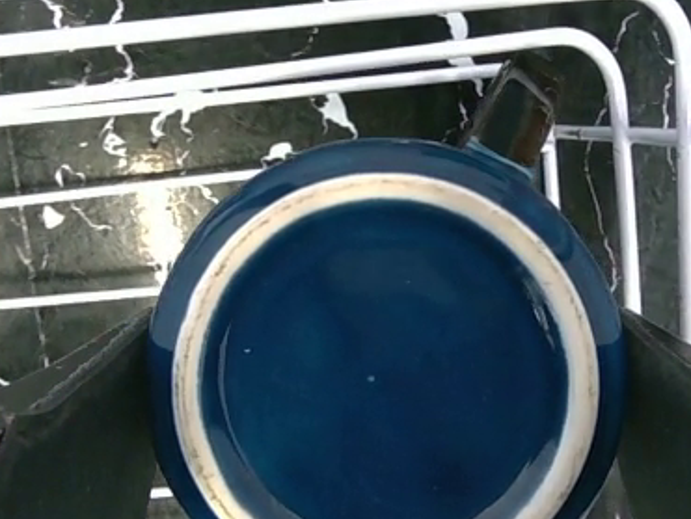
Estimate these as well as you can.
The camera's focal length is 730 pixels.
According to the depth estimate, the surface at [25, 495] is 4 in from the camera.
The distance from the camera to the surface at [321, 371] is 5 in.
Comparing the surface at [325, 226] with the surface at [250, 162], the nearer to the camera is the surface at [325, 226].
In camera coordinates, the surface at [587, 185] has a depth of 8 in.
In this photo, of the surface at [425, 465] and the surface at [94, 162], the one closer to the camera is the surface at [425, 465].
